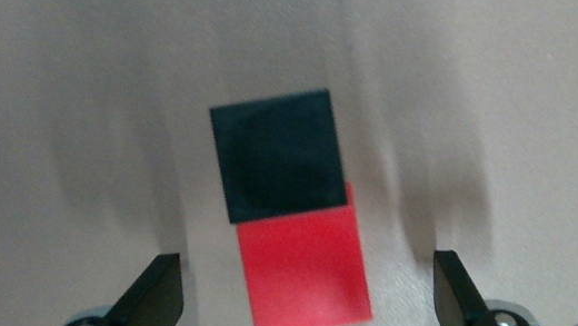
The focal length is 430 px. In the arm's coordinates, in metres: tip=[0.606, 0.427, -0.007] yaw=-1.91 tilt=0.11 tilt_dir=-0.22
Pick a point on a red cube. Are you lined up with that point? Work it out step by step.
Red cube: at (304, 276)
Where the gripper would land: (307, 259)
Gap right in the image ~ -0.001 m
Gap up in the image ~ 0.002 m
Image right, in the arm's axes = (cos(yaw), sin(yaw)) = (cos(-1.91), sin(-1.91)) = (-0.333, -0.943)
Image up, in the arm's axes = (-sin(yaw), cos(yaw)) = (0.943, -0.333)
Move = gap right * image right + gap up * image up = -0.001 * (-0.333, -0.943) + 0.002 * (0.943, -0.333) = (0.002, 0.000) m
New position = tip + move = (0.606, 0.427) + (0.002, 0.000) = (0.608, 0.427) m
Length of the move = sqrt(0.002**2 + 0.000**2) = 0.002 m
Lined up (within 0.02 m)? 0.002 < 0.02, so yes
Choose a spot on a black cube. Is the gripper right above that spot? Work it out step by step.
Black cube: at (279, 154)
Where the gripper would land: (307, 259)
Gap right in the image ~ -0.006 m
Gap up in the image ~ 0.044 m
Image right, in the arm's axes = (cos(yaw), sin(yaw)) = (cos(-1.91), sin(-1.91)) = (-0.333, -0.943)
Image up, in the arm's axes = (-sin(yaw), cos(yaw)) = (0.943, -0.333)
Move = gap right * image right + gap up * image up = -0.006 * (-0.333, -0.943) + 0.044 * (0.943, -0.333) = (0.043, -0.009) m
New position = tip + move = (0.606, 0.427) + (0.043, -0.009) = (0.649, 0.418) m
Length of the move = sqrt(0.043**2 + (-0.009)**2) = 0.044 m
Lined up (within 0.02 m)? 0.044 >= 0.02, so no
